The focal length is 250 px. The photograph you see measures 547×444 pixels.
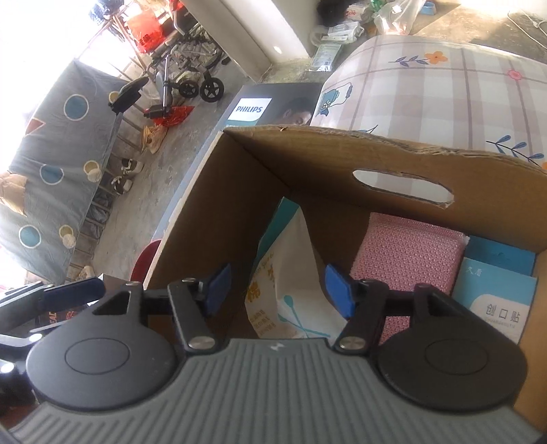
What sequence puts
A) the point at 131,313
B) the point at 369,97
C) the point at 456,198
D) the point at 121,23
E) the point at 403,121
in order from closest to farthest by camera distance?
the point at 131,313 → the point at 456,198 → the point at 403,121 → the point at 369,97 → the point at 121,23

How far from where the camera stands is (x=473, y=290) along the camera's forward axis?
0.496 feet

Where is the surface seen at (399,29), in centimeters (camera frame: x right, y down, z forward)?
(59.7, -87.2, 92.2)

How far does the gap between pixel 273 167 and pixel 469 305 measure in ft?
0.698

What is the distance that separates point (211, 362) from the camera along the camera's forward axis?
1.84 inches

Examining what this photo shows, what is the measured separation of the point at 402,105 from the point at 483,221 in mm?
201

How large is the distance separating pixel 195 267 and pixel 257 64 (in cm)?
145.2

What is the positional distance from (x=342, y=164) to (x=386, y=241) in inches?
3.05

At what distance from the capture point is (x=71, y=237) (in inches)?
64.84

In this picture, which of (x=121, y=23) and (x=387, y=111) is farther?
(x=121, y=23)

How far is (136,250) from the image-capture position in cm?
142.4

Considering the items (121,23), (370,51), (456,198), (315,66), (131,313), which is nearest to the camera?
(131,313)

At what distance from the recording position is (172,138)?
171.1 cm

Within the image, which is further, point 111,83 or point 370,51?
point 111,83

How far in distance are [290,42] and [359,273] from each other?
1376 millimetres

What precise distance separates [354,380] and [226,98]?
65.80 inches

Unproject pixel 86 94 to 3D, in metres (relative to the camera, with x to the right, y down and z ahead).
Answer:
(-1.516, -0.897, 1.459)

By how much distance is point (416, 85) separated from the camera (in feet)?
0.925

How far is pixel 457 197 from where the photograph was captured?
14.1 cm

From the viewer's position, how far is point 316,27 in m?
1.195

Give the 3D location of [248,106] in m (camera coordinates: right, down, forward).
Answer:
(-0.065, -0.226, 0.540)

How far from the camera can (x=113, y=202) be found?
1932 millimetres

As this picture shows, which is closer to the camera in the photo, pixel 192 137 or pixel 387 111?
pixel 387 111
